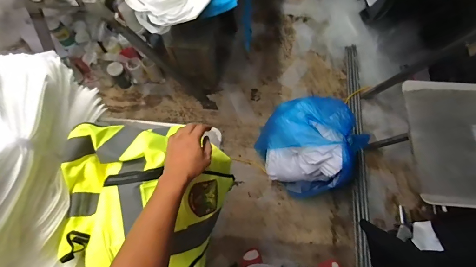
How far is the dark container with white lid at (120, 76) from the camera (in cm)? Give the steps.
Opposite edges: (110, 62), (129, 87)
Actual span ≈ 20.6 cm
Span in pixels = sqrt((129 - 110)^2 + (87 - 62)^2) = 31 px
Focal length ≈ 260 px
Distance from the camera = focal length * actual span / span in pixels = 260 * 20.6 / 31 = 172.8 cm
